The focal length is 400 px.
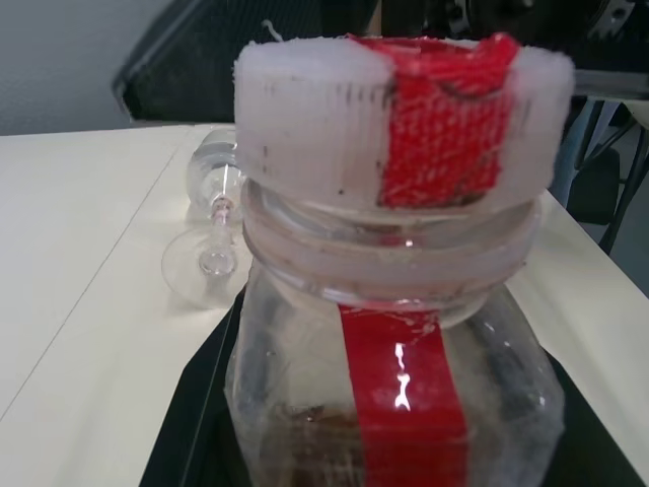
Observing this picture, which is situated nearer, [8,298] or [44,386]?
[44,386]

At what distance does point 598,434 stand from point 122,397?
0.23m

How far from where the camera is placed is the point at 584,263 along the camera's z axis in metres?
0.30

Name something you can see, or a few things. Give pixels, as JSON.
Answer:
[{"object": "wine glass", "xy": [209, 217]}]

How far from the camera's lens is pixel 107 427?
0.697ft

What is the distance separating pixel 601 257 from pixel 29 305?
1.405 feet

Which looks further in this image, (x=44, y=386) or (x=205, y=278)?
(x=205, y=278)

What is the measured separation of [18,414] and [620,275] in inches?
15.66

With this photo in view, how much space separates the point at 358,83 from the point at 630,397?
0.25 metres

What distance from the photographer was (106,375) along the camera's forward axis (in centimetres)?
23.8

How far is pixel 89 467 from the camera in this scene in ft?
0.65

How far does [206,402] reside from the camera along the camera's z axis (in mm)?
60

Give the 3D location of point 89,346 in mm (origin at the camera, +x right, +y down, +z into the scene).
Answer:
(-152, 65, 256)

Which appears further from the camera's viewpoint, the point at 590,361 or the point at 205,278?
the point at 205,278

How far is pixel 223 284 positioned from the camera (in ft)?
0.96

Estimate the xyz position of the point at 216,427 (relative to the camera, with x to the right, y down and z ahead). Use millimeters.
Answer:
(-16, 27, 59)

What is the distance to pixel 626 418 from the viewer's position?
207 millimetres

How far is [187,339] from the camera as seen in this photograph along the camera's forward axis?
0.842ft
